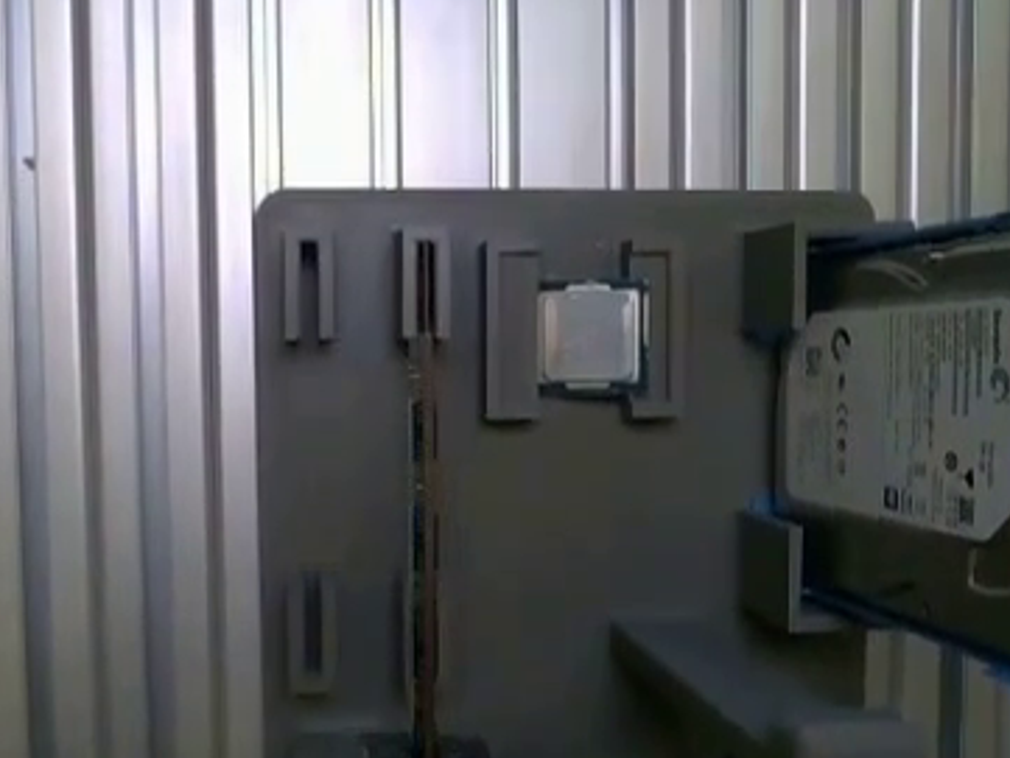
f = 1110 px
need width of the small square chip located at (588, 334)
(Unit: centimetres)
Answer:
That'd be about 3.4 centimetres.
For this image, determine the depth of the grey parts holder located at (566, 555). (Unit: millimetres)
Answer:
Maybe 366 millimetres.
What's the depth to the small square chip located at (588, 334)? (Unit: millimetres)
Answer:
354 millimetres, roughly.
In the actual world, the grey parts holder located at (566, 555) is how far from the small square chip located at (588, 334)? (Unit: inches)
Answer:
That's roughly 2.9 inches.
